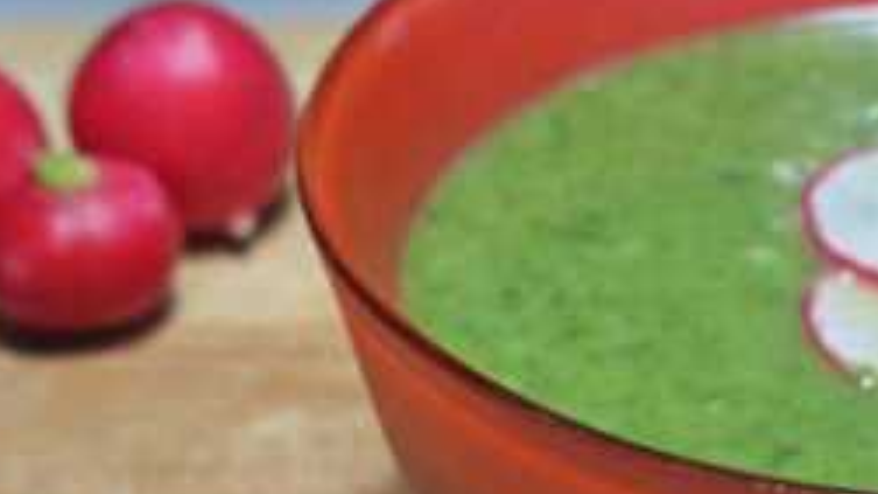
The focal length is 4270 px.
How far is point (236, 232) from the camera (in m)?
0.511
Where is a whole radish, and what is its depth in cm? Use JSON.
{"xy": [190, 110], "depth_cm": 50.8}
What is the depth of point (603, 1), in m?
0.452
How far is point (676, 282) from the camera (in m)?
0.418
